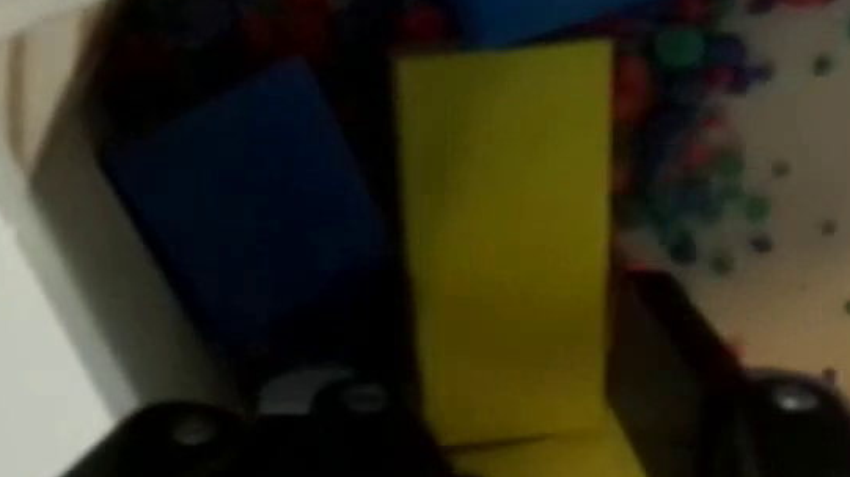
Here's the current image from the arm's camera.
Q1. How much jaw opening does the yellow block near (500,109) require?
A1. 1.1 inches

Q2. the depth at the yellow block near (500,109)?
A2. 5.9 inches

